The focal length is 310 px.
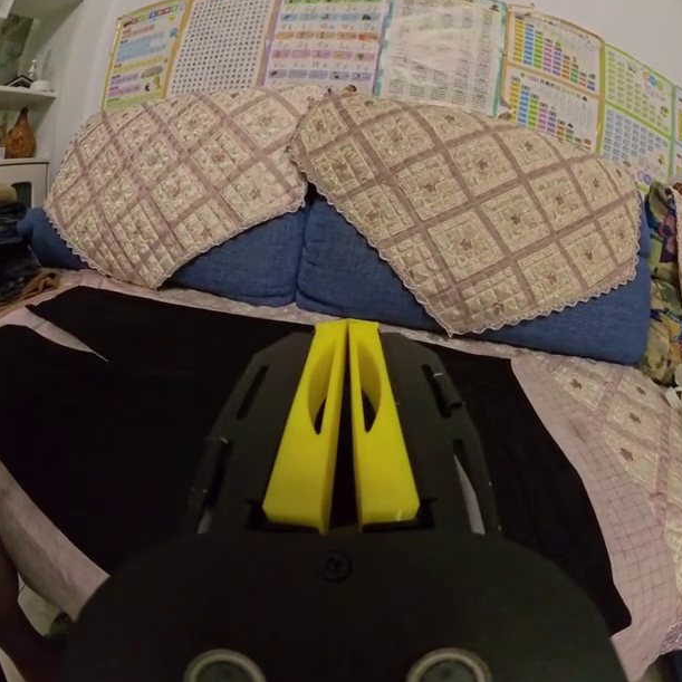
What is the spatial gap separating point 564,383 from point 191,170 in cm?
121.4

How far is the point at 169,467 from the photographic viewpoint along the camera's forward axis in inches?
13.34

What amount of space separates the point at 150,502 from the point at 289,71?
1561 mm

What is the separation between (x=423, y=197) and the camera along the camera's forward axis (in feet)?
2.47

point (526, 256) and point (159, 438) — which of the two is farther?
point (526, 256)

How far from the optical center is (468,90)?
3.246 feet

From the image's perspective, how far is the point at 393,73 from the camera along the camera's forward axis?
1.01 meters

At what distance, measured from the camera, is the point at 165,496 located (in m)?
0.30

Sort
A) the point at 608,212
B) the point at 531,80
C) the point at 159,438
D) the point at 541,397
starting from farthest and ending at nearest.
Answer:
the point at 531,80, the point at 608,212, the point at 541,397, the point at 159,438

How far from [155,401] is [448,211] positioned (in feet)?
2.55

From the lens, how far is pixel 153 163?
2.696 ft

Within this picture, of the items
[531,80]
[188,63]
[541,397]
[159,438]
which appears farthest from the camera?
[188,63]

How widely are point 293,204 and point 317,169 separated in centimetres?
12.7

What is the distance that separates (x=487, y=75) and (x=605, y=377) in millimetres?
1275

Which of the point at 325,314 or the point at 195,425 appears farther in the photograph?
the point at 325,314

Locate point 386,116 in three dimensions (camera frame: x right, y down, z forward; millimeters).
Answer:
(127, -658, 771)

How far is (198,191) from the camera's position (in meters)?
0.81

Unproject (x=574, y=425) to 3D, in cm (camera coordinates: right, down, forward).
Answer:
(44.1, 16.8, 48.4)

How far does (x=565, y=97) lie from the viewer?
2.956 ft

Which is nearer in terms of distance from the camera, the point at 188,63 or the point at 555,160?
the point at 555,160

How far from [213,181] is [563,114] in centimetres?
146.9

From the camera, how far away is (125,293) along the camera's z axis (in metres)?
0.80

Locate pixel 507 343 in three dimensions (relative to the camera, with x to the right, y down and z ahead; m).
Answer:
(0.461, 0.010, 0.794)
